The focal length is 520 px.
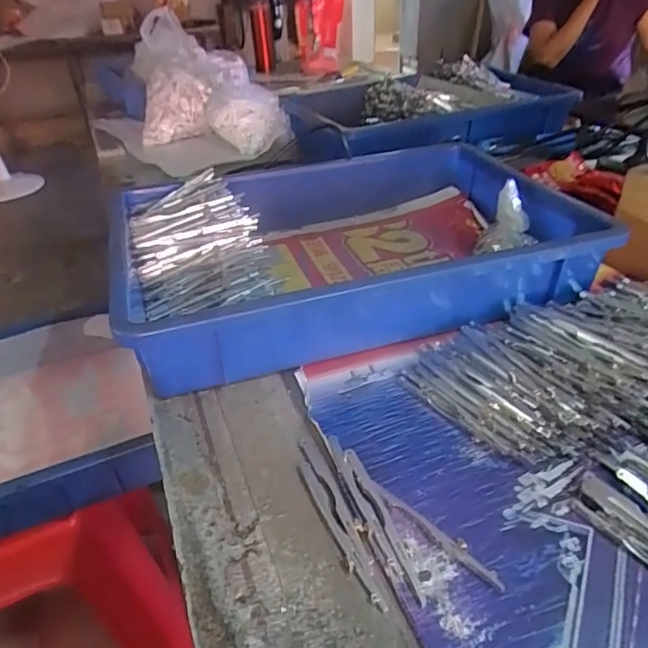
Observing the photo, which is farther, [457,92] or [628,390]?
[457,92]

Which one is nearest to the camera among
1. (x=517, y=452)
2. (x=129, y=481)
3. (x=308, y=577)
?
(x=308, y=577)

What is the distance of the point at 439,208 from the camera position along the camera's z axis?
637 mm

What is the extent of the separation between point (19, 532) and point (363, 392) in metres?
0.370

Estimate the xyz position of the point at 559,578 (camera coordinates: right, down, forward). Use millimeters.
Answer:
(126, 136, 275)

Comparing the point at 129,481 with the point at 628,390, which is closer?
the point at 628,390

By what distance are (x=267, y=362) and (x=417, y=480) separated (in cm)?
14.4

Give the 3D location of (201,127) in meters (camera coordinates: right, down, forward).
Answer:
(-0.228, -0.367, 0.965)

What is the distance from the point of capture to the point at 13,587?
514 millimetres

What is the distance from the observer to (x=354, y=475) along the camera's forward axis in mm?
327

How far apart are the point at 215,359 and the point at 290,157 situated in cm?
38.7

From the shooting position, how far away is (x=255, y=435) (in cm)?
36.6

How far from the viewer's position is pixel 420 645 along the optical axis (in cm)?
25.0

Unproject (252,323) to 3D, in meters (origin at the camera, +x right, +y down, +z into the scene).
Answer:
(-0.050, -0.001, 0.365)

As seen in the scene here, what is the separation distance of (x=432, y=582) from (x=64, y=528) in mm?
404

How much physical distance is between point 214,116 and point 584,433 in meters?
0.840

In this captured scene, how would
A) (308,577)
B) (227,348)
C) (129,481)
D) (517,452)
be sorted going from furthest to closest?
(129,481)
(227,348)
(517,452)
(308,577)

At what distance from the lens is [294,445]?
357 mm

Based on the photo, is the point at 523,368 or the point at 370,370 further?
the point at 370,370

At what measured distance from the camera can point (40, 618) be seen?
0.901 meters

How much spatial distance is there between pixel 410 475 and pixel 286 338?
13.4 cm

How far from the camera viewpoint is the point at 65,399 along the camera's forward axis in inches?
25.67

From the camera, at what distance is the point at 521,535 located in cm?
29.6
